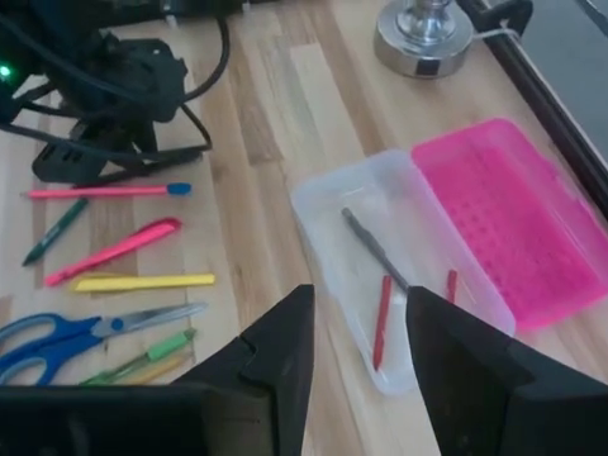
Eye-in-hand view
Prompt: sideways offset the red pen @ x=162, y=227 vs gripper
Reply in plain English.
Response: Best guess: 17 cm to the left.

Prompt: Is my hand nearer to the yellow marker @ x=91, y=284 or to the green pen @ x=38, y=251? Reply in plain English.
Response: Should be the yellow marker.

Prompt: if the hand moves 40 cm straight ahead, does it still fall short of the grey pen @ x=365, y=236
(Y/N)
Response: N

Prompt: What forward advance puts the fingertips level with the red pen @ x=162, y=227? Reply in plain English.
Response: About 30 cm along the axis.

Prompt: Sideways adjustment for the grey pen @ x=365, y=236? Reply in plain English.
Response: About 3 cm to the right.

